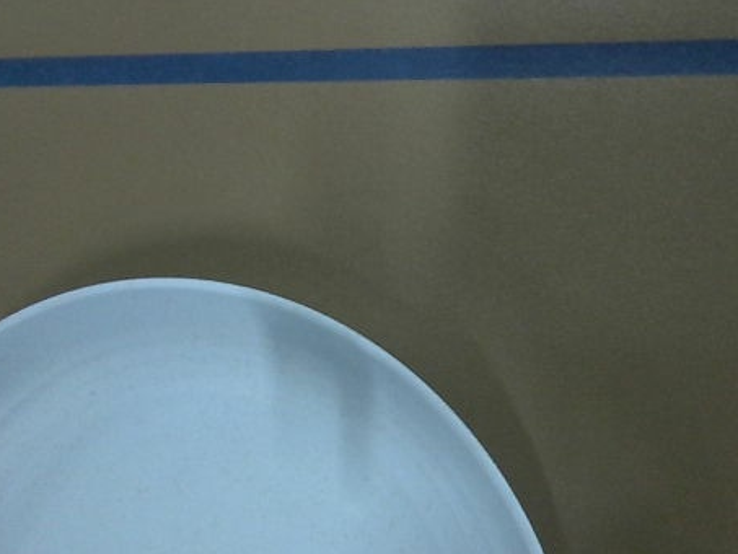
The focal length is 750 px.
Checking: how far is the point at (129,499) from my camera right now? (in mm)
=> 241 mm
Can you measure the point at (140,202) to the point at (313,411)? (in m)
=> 0.089 m
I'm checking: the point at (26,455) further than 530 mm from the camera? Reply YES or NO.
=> NO
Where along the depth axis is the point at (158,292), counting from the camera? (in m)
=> 0.221 m
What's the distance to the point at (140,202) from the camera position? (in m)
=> 0.250 m
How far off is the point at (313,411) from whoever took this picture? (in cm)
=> 22.4 cm
